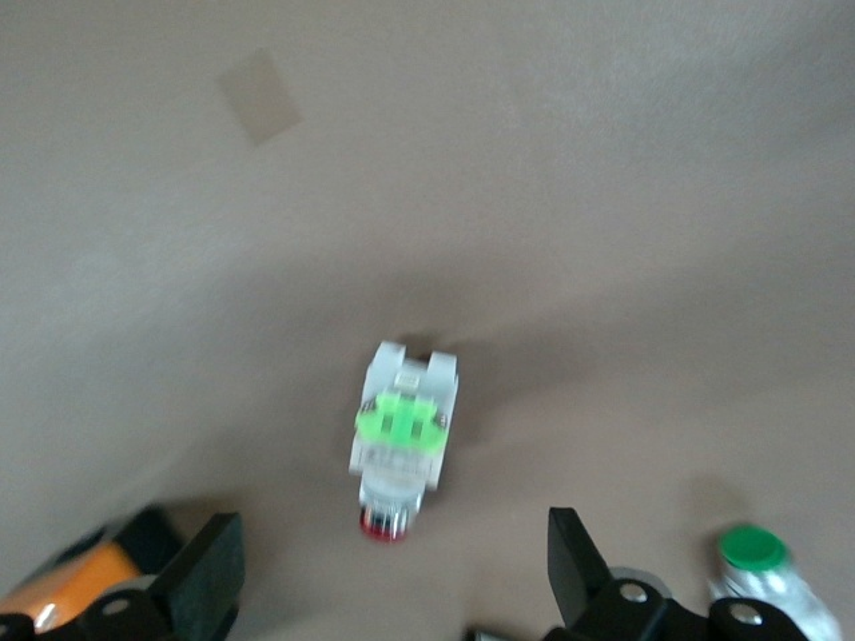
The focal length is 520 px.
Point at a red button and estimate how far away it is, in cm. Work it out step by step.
Position in the image: (400, 428)
Edges: (378, 539), (416, 360)
Size in the image = sqrt((416 - 378)**2 + (539 - 360)**2) = 183 px
Actual size ~ 7.8 cm
Depth = focal length * actual size / size in the image = 520 * 7.8 / 183 = 22.2 cm
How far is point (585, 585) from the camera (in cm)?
11.4
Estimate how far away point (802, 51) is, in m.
0.18
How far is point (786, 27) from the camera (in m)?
0.18
